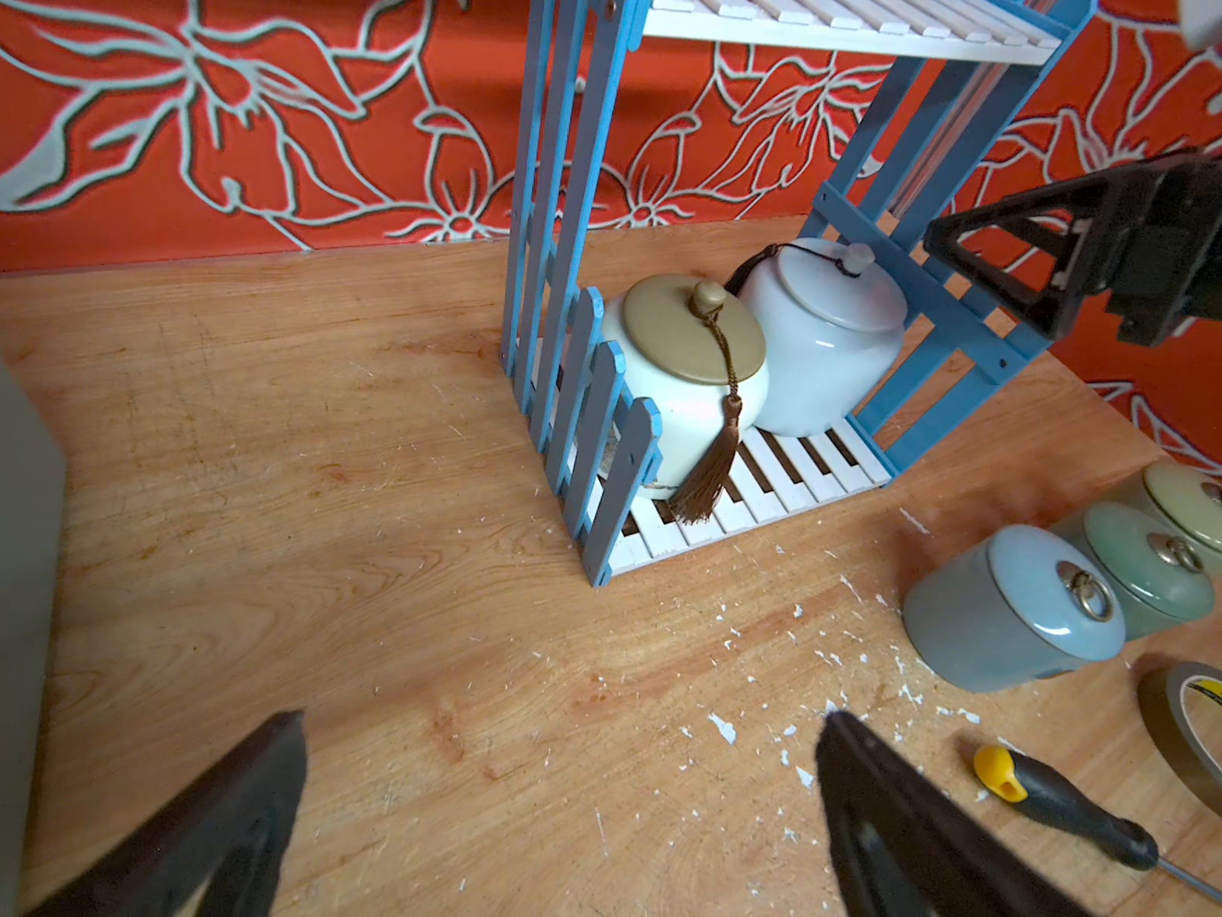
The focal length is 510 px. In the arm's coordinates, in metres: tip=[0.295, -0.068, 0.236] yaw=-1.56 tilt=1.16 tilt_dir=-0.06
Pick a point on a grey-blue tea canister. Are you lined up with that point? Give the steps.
Grey-blue tea canister: pixel (1013, 616)
Where the gripper would land if it went straight down: (485, 832)
Error right in the picture ≈ 0.298 m
Error up in the picture ≈ 0.096 m
Picture right, in the arm's axes = (cos(yaw), sin(yaw)) = (cos(-1.56), sin(-1.56)) = (0.011, -1.000)
Picture up, in the arm's axes = (-sin(yaw), cos(yaw)) = (1.000, 0.011)
Move = error right × picture right + error up × picture up = 0.298 × (0.011, -1.000) + 0.096 × (1.000, 0.011) = (0.099, -0.297) m
Target = tip + move = (0.295, -0.068) + (0.099, -0.297) = (0.394, -0.365) m
Length of the move = √(0.099² + (-0.297)²) = 0.313 m
Lined up (within 0.02 m)? 0.313 ≥ 0.02, so no
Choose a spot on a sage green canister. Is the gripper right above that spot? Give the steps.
Sage green canister: pixel (1150, 562)
Where the gripper would land if it went straight down: (485, 832)
Error right in the picture ≈ 0.408 m
Error up in the picture ≈ 0.131 m
Picture right, in the arm's axes = (cos(yaw), sin(yaw)) = (cos(-1.56), sin(-1.56)) = (0.011, -1.000)
Picture up, in the arm's axes = (-sin(yaw), cos(yaw)) = (1.000, 0.011)
Move = error right × picture right + error up × picture up = 0.408 × (0.011, -1.000) + 0.131 × (1.000, 0.011) = (0.135, -0.407) m
Target = tip + move = (0.295, -0.068) + (0.135, -0.407) = (0.430, -0.475) m
Length of the move = √(0.135² + (-0.407)²) = 0.429 m
Lined up (within 0.02 m)? 0.429 ≥ 0.02, so no
